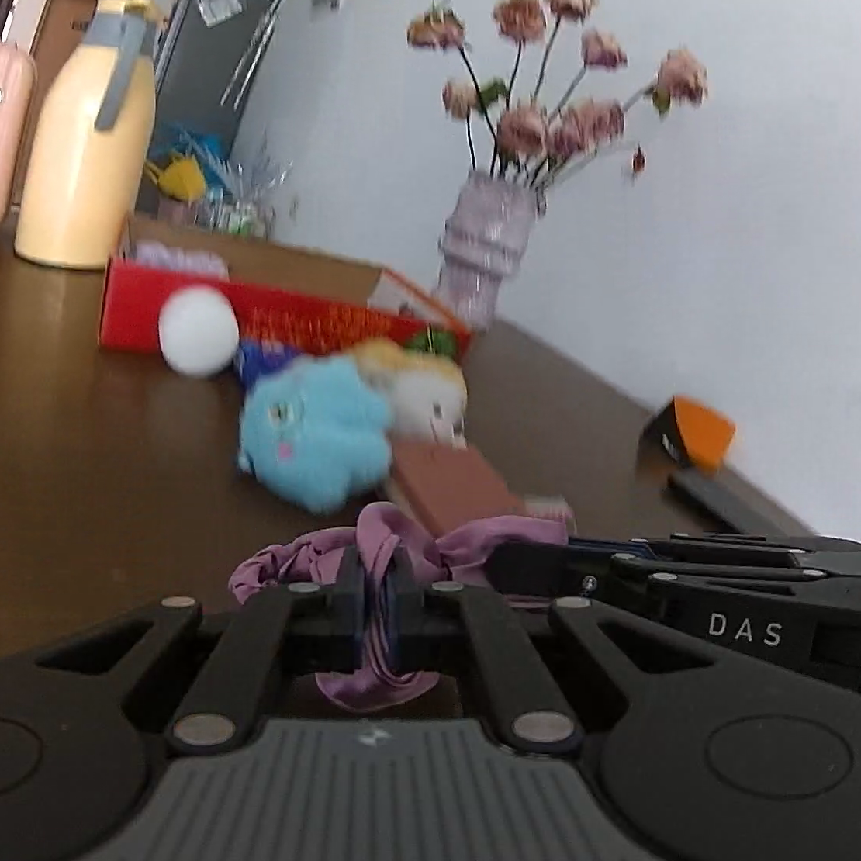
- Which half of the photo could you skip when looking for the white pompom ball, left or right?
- right
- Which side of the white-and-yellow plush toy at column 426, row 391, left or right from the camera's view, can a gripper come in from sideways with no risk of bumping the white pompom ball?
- right
